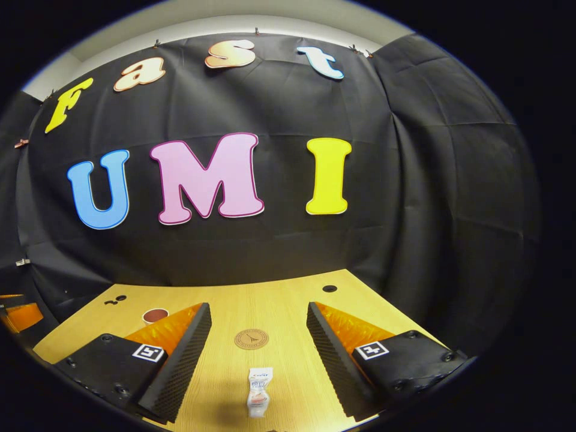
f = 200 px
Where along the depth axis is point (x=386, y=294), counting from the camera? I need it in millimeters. It's 737 millimeters away.
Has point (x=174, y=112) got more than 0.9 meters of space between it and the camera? No
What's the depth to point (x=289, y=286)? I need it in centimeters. Approximately 70 centimeters.
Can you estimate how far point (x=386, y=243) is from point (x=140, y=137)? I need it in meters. I'd say 1.09 meters.
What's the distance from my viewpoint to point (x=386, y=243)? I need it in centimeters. It's 77 centimeters away.
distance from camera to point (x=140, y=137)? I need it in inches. That's 19 inches.
